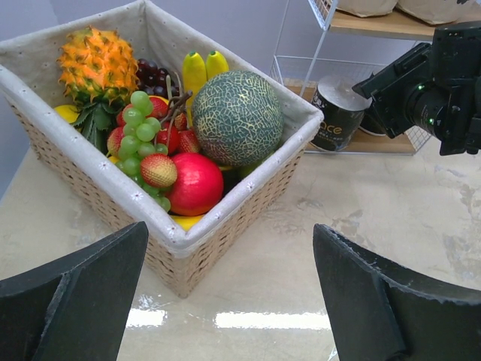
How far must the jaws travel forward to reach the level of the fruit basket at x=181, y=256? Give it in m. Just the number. 0.048
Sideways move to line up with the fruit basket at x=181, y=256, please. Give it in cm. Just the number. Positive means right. -5.0
